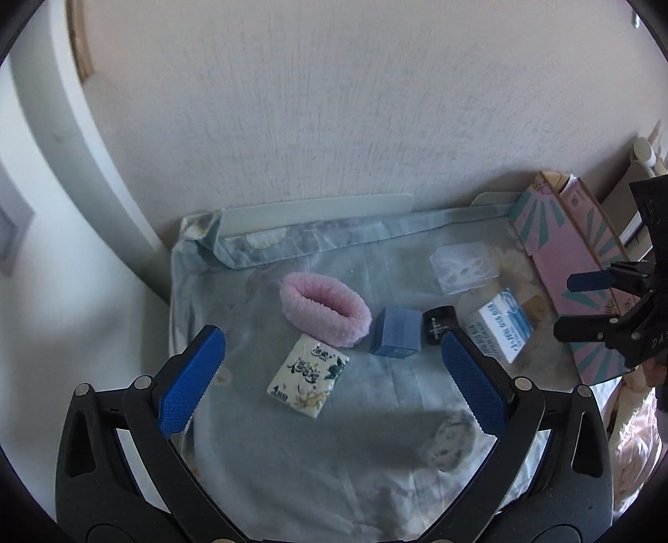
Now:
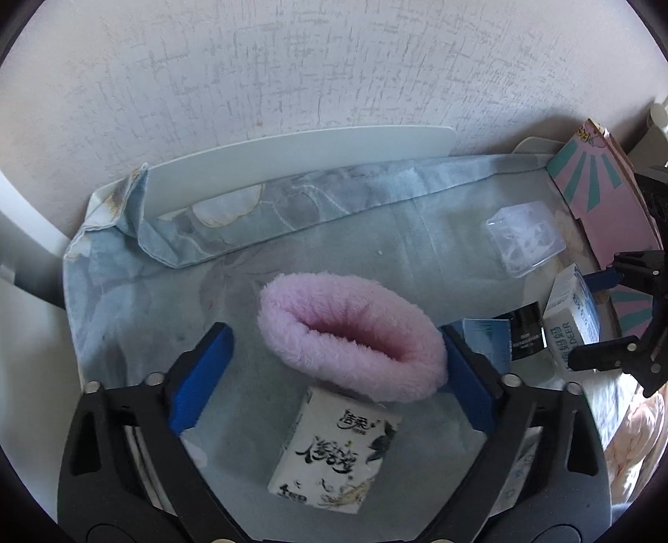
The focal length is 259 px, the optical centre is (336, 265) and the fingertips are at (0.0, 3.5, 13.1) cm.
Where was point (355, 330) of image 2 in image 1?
[325, 299]
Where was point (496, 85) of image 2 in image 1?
[441, 161]
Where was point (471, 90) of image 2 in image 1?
[420, 168]
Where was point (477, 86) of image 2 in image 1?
[425, 165]
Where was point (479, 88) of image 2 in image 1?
[427, 166]
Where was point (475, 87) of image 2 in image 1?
[423, 165]
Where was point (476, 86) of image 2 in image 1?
[424, 165]
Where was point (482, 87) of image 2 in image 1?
[428, 165]
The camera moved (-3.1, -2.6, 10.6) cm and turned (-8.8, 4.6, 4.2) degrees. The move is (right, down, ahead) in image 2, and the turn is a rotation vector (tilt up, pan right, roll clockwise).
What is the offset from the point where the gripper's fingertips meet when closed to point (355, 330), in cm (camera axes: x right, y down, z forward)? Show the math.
In image 1: (325, 299)
Lens distortion: small
Without the rotation = (325, 299) rotated by (8.8, -4.6, -4.2) degrees = (305, 261)
Parallax in y = 261 − 330 = -69 px
Pixels from centre = 261 − 265 = -4 px
Depth = (focal length × move down − pixels from centre × move ahead) ÷ parallax = (259 × (-2.6) − (-4) × 10.6) ÷ (-69) = (-673.4 − (-42.4)) ÷ (-69) = -631 ÷ (-69) = 9.1 cm
Right of the camera = (x − centre x) × depth ÷ focal length = (355 − 336) × 9.1 ÷ 259 = 0.7 cm
Down from the camera = (y − centre y) × depth ÷ focal length = (330 − 265) × 9.1 ÷ 259 = 2.3 cm
Offset = (right, down, depth) − fingertips = (0.7, 2.3, 9.1) − (0.0, 3.5, 13.1) = (0.7, -1.2, -4.0) cm
Is that point where the fingertips would close? no
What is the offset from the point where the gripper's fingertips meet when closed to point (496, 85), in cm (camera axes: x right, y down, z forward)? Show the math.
In image 1: (441, 161)
Lens distortion: too large to triangulate
Estimated depth ≈ 13.9 cm
Right of the camera ≈ 13.0 cm
Down from the camera ≈ -14.6 cm
Offset = (right, down, depth) − fingertips = (13.0, -14.6, 13.9) − (0.0, 3.5, 13.1) = (13.0, -18.1, 0.8) cm
Is that point where the fingertips would close? no
